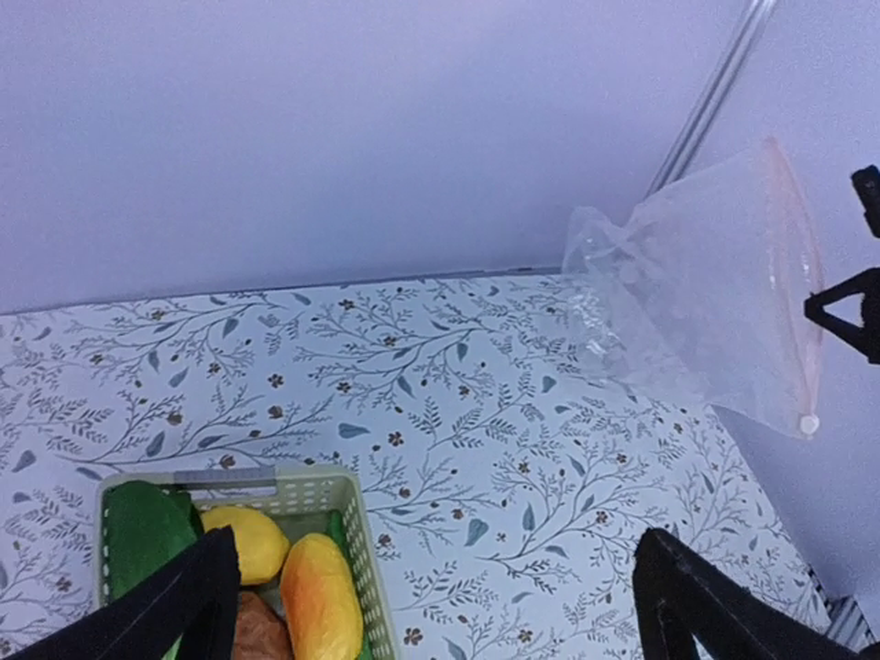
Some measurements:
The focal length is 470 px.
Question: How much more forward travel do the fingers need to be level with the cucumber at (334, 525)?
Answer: Approx. 200 mm.

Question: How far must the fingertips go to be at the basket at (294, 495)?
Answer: approx 297 mm

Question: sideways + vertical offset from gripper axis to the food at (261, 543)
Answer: To line the gripper up with the food at (261, 543) in its own frame, it should move 134 mm to the left and 200 mm down.

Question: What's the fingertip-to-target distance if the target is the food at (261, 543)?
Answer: 283 mm from the fingertips.

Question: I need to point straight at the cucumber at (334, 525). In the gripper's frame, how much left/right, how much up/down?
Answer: You'd move 88 mm to the left and 232 mm down.

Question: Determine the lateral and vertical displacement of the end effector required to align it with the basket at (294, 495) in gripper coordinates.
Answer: Aligning the claw with the basket at (294, 495) in the gripper frame takes 116 mm to the left and 191 mm down.

